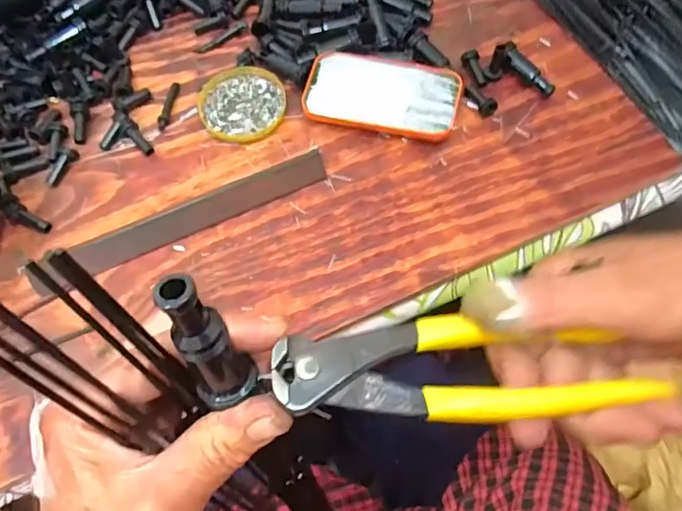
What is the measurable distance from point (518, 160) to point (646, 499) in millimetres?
496

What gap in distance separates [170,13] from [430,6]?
11.15 inches

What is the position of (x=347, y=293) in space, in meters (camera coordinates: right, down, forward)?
(0.006, 0.032, 0.452)

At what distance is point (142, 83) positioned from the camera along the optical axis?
555 millimetres

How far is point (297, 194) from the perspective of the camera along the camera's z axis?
495 mm

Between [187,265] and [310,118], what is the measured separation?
18.4 cm

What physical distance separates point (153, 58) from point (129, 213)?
19.1 centimetres

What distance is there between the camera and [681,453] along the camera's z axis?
661mm

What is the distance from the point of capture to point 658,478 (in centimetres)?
68.1

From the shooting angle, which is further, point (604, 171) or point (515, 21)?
point (515, 21)

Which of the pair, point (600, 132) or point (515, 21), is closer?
point (600, 132)

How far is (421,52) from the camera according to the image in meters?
0.536

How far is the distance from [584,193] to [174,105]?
0.404 meters

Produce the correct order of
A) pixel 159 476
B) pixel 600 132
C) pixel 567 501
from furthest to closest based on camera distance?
pixel 600 132
pixel 567 501
pixel 159 476

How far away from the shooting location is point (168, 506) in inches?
7.53

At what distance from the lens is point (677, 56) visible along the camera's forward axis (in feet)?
1.802

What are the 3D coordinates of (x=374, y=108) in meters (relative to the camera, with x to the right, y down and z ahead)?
(0.032, -0.141, 0.519)

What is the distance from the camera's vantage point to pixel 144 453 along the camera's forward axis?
0.679 ft

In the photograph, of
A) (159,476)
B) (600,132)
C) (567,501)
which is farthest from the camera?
(600,132)

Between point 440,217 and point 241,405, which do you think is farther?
point 440,217

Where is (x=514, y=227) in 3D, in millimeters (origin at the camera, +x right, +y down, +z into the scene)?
(151, -25, 470)

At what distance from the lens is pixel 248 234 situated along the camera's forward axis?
478 mm

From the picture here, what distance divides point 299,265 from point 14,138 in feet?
1.025
